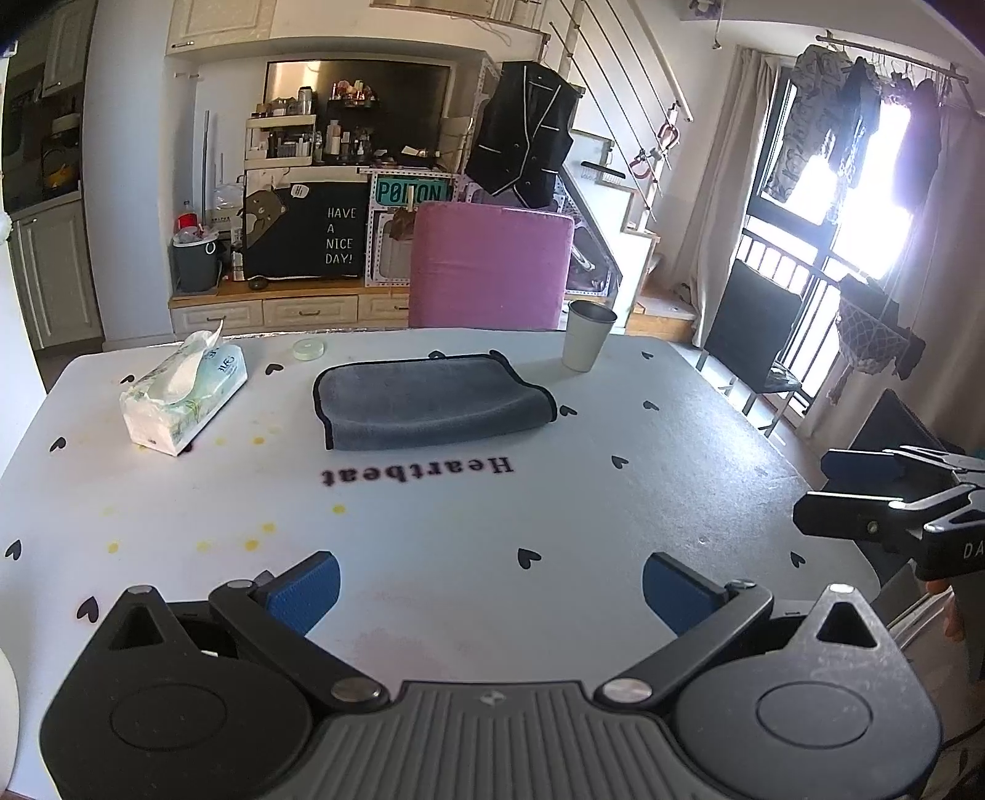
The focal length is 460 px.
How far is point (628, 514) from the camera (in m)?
0.51
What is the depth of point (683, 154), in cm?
240.5
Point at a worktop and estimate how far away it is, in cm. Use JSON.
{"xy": [430, 524], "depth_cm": 45.6}
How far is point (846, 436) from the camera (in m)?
1.98
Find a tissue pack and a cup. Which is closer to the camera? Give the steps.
Tissue pack: at (184, 393), depth ≈ 44.7 cm
Cup: at (586, 335), depth ≈ 70.3 cm
Depths: 44.7 < 70.3
Answer: tissue pack
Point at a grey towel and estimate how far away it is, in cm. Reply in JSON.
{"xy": [430, 403], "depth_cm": 59.2}
